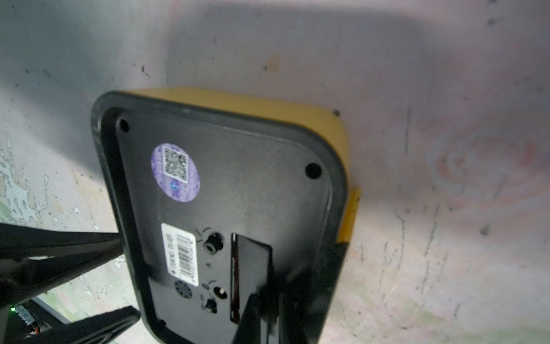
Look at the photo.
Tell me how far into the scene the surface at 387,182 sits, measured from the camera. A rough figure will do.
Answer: 10 cm
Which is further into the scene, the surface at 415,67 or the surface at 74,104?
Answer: The surface at 74,104
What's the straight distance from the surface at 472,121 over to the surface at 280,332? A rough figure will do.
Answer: 10 cm
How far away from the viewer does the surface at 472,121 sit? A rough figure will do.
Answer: 8 cm
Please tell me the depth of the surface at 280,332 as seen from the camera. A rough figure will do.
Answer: 8 cm
